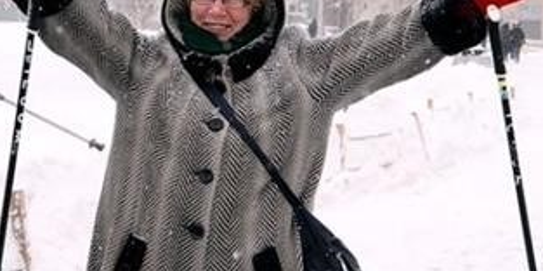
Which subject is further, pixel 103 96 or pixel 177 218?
pixel 103 96

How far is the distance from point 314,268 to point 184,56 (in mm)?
672

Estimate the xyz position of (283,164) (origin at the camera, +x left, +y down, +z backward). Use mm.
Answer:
(-33, 77, -2988)

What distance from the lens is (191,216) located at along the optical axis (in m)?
2.92

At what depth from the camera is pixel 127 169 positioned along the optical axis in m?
3.04

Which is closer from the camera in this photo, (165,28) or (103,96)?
(165,28)

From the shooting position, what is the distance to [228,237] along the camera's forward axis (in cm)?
294

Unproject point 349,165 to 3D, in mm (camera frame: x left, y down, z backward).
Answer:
(-865, 336, -12302)

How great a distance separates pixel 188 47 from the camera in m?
2.98

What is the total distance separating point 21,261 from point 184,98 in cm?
430

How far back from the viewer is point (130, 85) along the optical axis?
10.0 feet

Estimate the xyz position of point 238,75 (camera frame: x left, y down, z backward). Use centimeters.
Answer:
(9, -16, -298)

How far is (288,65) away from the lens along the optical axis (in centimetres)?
304

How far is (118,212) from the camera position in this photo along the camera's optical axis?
3.02 meters

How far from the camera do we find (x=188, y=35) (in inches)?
118

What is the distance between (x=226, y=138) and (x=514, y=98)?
887 inches

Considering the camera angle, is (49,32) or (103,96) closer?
(49,32)

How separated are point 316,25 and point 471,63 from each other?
1010 centimetres

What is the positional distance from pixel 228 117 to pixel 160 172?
0.79 feet

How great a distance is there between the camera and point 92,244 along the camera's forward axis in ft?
10.3

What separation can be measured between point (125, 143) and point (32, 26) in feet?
1.30
